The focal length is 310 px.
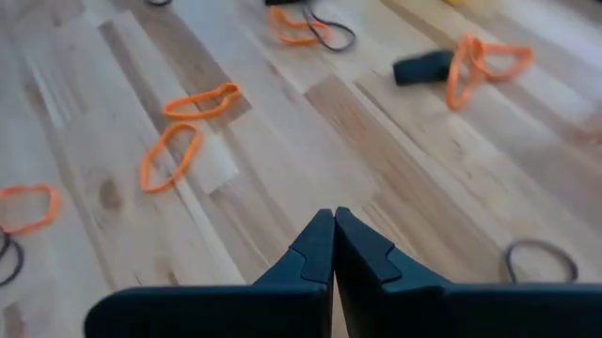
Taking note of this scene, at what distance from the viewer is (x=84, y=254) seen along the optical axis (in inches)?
10.09

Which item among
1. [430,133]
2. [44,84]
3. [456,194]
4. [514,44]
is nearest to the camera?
[456,194]

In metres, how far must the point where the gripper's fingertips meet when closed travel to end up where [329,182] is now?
0.14

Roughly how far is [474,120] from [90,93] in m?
0.38

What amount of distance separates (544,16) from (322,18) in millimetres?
214

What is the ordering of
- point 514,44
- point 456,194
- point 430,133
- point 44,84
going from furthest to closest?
point 44,84
point 514,44
point 430,133
point 456,194

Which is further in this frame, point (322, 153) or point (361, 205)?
point (322, 153)

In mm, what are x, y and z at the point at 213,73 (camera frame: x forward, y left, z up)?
(315, 97, 99)

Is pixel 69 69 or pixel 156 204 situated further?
pixel 69 69

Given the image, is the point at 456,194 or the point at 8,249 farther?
the point at 8,249

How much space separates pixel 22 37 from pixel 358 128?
1.424ft

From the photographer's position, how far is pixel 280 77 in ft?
0.99

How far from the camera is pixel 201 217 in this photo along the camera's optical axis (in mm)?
256

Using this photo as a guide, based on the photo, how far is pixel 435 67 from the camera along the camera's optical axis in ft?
0.86

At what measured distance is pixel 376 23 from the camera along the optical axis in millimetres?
314

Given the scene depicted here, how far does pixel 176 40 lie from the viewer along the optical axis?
0.34m

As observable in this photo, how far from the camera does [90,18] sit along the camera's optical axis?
376 mm

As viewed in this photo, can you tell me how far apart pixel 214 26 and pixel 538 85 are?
326 millimetres

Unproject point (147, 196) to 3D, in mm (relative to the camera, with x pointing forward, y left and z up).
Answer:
(270, 141, -24)

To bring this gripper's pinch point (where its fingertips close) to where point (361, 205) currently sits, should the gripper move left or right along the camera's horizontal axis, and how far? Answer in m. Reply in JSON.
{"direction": "right", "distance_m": 0.033}

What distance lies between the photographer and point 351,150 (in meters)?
0.26

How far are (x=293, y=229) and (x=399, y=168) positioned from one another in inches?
3.91

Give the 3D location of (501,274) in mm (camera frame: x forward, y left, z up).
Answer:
(211, -135, -74)

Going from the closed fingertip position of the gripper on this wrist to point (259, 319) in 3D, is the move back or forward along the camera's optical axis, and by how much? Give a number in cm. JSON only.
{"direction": "back", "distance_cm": 7.4}

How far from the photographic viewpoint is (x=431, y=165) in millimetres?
248

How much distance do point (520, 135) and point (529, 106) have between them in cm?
3.0

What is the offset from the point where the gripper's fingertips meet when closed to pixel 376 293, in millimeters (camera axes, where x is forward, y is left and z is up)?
(-50, -3, -6)
